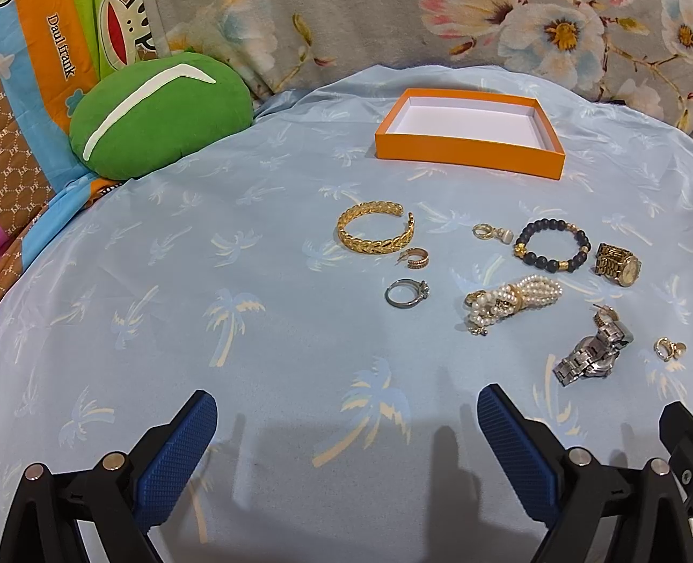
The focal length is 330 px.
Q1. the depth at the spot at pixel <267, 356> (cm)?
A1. About 16.7 cm from the camera.

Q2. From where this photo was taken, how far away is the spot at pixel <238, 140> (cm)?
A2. Roughly 45.4 cm from the viewpoint.

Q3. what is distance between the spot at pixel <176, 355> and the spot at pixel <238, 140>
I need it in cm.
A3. 38.8 cm

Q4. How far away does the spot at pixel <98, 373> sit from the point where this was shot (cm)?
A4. It's about 16.6 cm away.

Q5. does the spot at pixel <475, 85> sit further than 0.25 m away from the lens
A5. Yes.

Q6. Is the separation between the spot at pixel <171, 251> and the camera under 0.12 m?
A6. No.

